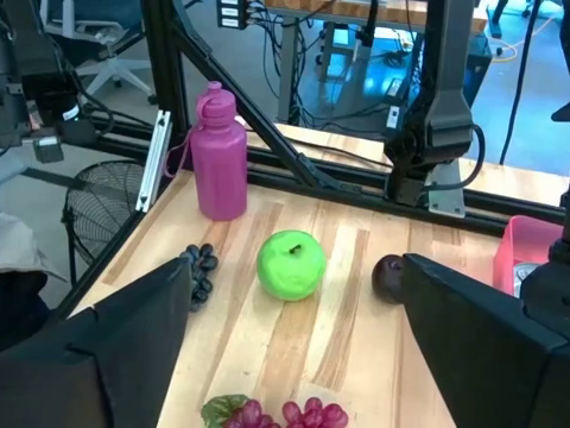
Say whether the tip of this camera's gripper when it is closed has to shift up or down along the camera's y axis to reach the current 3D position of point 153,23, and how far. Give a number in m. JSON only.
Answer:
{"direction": "up", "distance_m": 0.254}

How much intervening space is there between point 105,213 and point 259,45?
2.07 metres

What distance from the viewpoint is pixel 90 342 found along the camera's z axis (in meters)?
0.06

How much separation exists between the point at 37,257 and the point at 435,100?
0.79 meters

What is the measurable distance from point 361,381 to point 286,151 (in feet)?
1.03

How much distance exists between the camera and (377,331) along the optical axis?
0.45 metres

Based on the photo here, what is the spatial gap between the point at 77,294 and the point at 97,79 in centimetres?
236.1

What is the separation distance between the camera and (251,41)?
2834mm

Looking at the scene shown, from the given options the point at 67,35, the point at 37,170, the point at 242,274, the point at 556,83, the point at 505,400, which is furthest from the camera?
the point at 556,83

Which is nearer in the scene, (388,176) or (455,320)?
(455,320)

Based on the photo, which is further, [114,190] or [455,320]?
[114,190]

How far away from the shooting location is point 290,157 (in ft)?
1.85

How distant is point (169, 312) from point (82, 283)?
447 millimetres

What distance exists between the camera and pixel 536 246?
51.4cm

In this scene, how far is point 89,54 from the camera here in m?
2.23

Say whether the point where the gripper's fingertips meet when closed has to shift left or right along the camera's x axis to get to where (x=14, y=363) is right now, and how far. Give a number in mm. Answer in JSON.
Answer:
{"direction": "left", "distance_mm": 34}

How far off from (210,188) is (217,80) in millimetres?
142

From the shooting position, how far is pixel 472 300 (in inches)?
3.12

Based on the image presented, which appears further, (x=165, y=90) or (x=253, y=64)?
(x=253, y=64)

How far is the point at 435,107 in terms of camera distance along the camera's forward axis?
0.46 metres

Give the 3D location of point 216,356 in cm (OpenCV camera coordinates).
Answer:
(-7.4, 15.3, 41.4)

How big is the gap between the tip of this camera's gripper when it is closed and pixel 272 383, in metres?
0.33

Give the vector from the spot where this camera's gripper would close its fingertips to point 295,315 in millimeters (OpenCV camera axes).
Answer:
(6, 101, 345)

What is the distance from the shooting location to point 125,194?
1.08 m

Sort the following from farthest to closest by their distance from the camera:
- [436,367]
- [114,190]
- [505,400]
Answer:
[114,190] → [436,367] → [505,400]

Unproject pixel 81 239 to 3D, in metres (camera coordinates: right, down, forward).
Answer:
(-0.680, 0.085, 1.256)

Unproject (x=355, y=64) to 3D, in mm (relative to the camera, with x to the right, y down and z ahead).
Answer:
(480, -1018, 2648)
